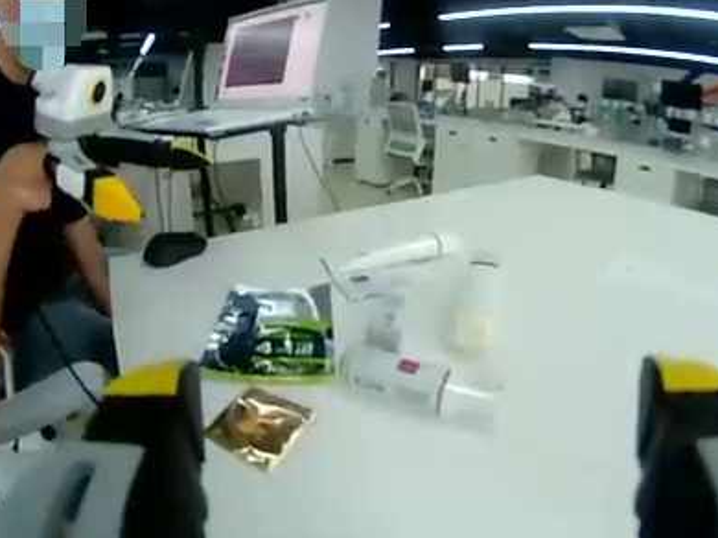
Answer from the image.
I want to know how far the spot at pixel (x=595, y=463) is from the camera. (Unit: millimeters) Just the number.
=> 209
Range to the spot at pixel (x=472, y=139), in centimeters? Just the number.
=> 284.7
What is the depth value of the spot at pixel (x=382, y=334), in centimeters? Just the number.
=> 33.7
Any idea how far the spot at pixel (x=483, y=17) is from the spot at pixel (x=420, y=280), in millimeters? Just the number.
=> 5248
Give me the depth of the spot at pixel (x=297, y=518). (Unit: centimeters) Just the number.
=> 19.5
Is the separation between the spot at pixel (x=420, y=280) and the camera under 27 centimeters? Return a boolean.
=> False
